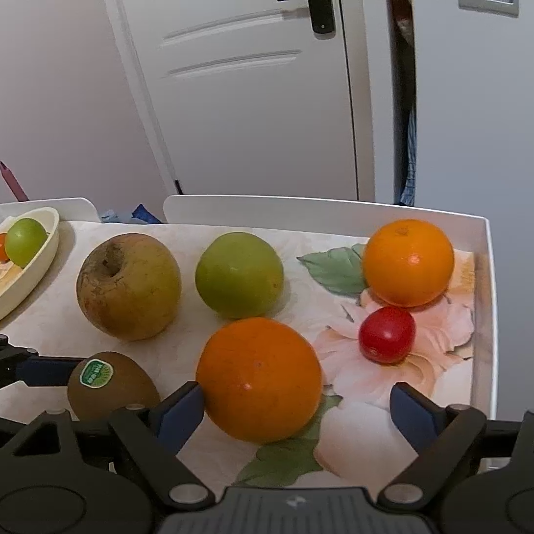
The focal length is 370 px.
### To tow the green apple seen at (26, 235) toward the nearer side edge of the picture, do you pull it left?
yes

### Looking at the front of a transparency of this image, is the green apple on the right or left of the red cherry tomato seen at (386, 334)?
left

### Using a heat-style depth colormap where near is light and far is dark, would the red cherry tomato seen at (386, 334) or the green apple be the darker patch? Answer the red cherry tomato seen at (386, 334) or the green apple.
the green apple

